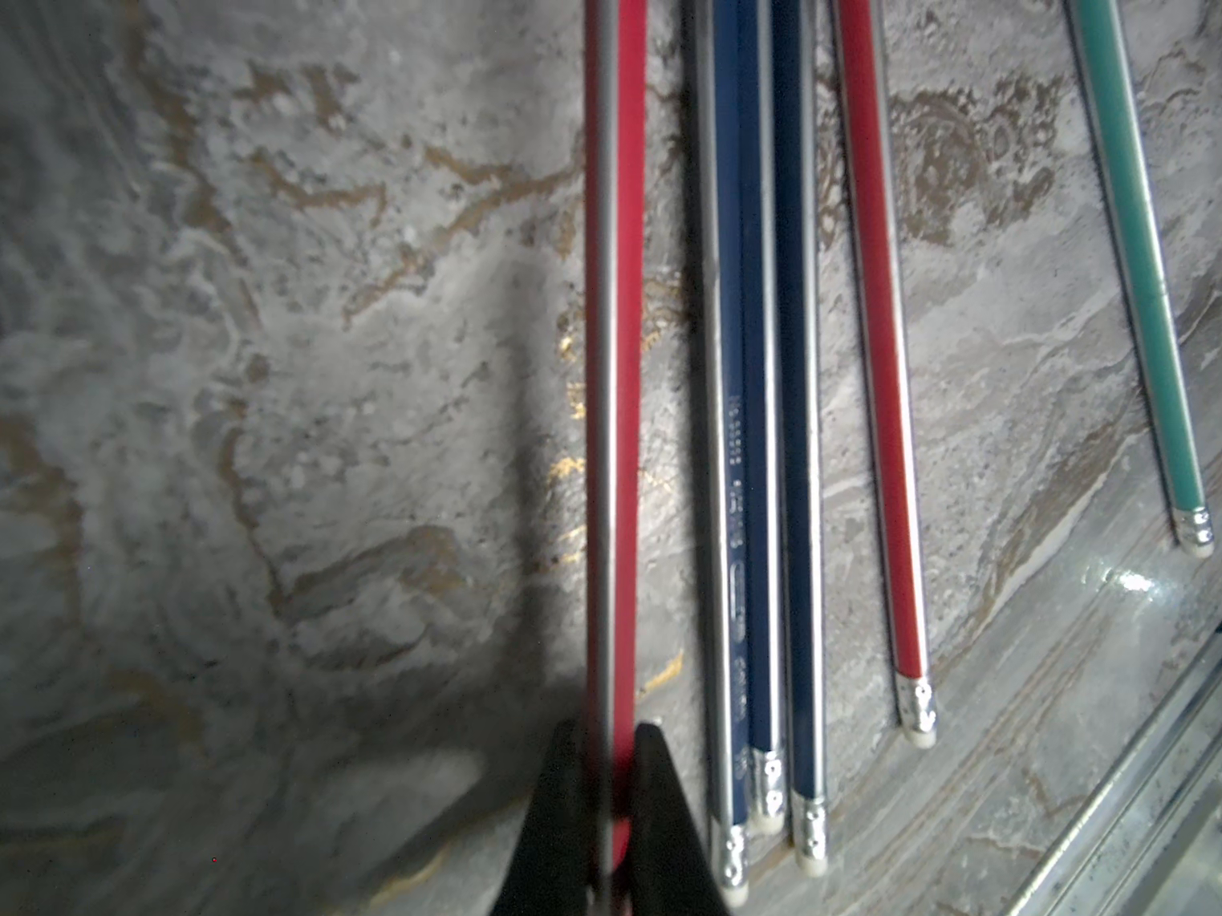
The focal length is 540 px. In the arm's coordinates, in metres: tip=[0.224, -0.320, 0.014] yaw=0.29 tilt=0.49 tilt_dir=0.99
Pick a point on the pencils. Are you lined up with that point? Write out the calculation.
Pencils: at (791, 417)
Going straight down, the gripper lands at: (616, 759)
Offset right in the image: about 0.035 m
Offset up in the image: about 0.056 m
Image right, in the arm's axes = (cos(yaw), sin(yaw)) = (cos(0.29), sin(0.29)) = (0.958, 0.286)
Image up, in the arm's axes = (-sin(yaw), cos(yaw)) = (-0.286, 0.958)
Move = offset right * image right + offset up * image up = 0.035 * (0.958, 0.286) + 0.056 * (-0.286, 0.958) = (0.018, 0.064) m
Goal = tip + move = (0.224, -0.320) + (0.018, 0.064) = (0.242, -0.256) m
Distance to move = sqrt(0.018^2 + 0.064^2) = 0.066 m
Lined up (within 0.02 m)? 0.066 >= 0.02, so no
